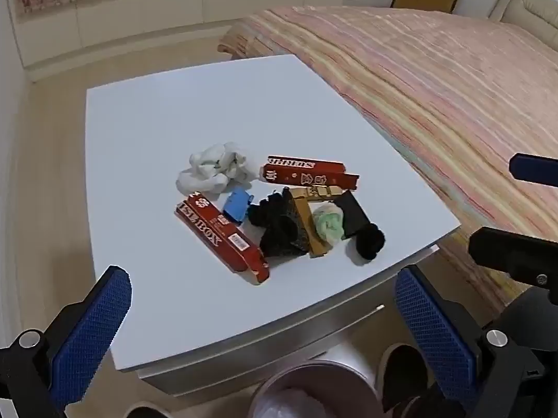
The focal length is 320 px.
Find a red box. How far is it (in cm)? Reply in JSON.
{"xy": [223, 237], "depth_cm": 24.5}
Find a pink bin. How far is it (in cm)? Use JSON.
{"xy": [336, 385], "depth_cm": 46.6}
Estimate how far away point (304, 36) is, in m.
0.82
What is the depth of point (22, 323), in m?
0.57
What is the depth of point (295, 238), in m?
0.23
